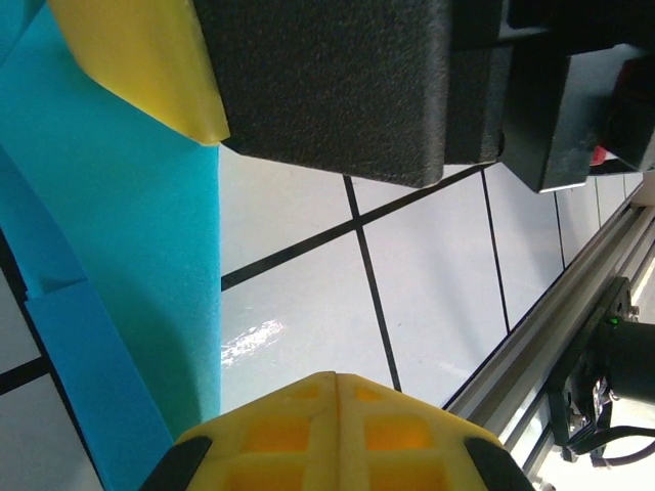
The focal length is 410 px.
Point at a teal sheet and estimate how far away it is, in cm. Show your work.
Position in the image: (128, 188)
Endpoints: (33, 20), (218, 333)
Size in the image = √((218 − 33)² + (333 − 20)²) = 364 px
Physical size ≈ 8.0 cm
Distance = focal length × physical size / size in the image = 410 × 8.0 / 364 = 9.0 cm
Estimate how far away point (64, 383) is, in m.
0.087
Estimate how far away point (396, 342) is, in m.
0.166
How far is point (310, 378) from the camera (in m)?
0.086
